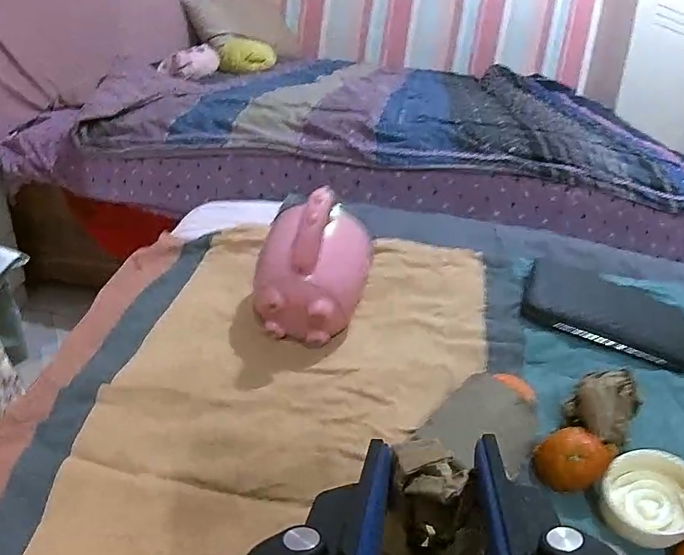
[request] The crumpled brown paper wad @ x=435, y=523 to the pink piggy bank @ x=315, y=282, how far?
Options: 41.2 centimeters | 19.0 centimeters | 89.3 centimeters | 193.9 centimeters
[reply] 19.0 centimeters
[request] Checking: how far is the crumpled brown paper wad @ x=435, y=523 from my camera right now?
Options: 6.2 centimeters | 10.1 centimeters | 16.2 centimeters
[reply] 10.1 centimeters
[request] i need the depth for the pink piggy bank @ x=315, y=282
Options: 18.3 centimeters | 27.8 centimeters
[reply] 27.8 centimeters
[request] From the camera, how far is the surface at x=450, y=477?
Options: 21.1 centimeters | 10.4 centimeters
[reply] 10.4 centimeters
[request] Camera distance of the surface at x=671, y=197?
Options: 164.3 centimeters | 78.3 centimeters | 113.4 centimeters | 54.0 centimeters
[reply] 78.3 centimeters
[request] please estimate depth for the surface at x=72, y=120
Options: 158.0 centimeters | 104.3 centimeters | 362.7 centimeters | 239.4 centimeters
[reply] 104.3 centimeters
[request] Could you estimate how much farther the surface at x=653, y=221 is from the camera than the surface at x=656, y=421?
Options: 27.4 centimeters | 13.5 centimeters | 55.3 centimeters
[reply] 55.3 centimeters
